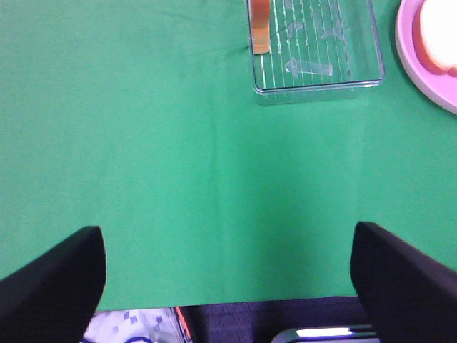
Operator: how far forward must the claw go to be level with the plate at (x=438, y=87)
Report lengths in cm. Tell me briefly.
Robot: Approximately 28.9cm.
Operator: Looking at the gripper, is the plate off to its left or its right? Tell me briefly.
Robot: I'm going with right.
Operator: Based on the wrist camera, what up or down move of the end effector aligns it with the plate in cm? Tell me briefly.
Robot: Estimate: 0.4cm up.
